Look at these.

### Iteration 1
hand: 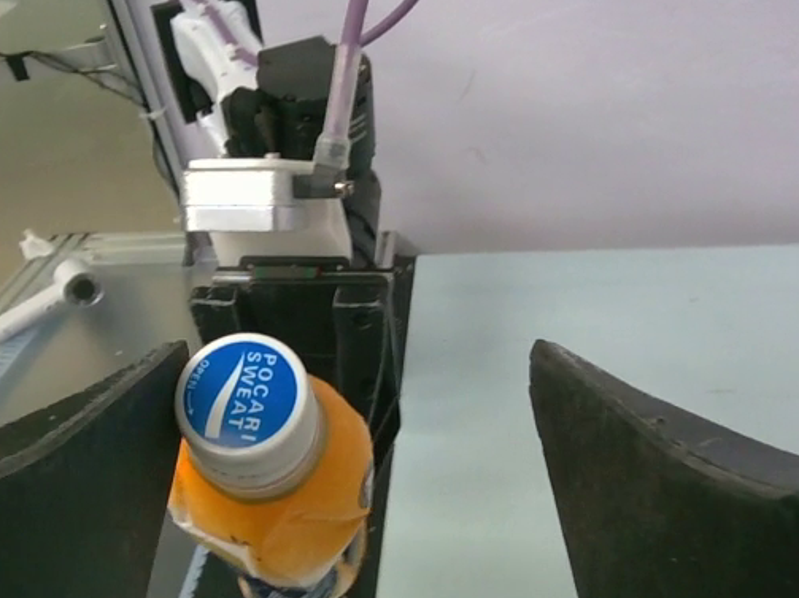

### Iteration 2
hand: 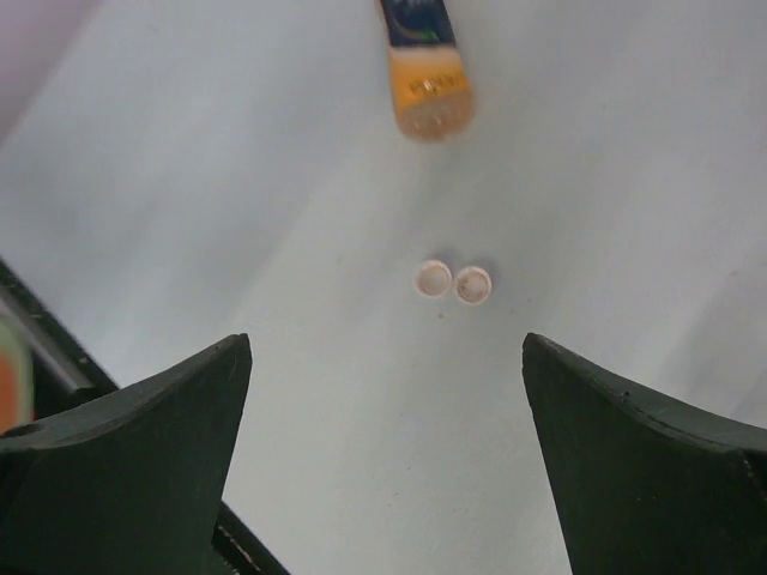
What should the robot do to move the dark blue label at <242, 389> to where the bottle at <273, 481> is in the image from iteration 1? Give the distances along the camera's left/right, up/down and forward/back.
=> right: 0.2 inches, down: 0.9 inches, forward: 0.2 inches
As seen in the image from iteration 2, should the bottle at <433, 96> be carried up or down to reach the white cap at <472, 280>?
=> down
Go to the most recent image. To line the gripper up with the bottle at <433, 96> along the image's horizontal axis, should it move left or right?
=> right
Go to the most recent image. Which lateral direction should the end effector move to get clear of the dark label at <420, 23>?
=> left
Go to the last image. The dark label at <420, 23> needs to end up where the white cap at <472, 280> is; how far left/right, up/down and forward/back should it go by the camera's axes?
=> right: 1.7 inches, down: 8.3 inches, forward: 0.3 inches
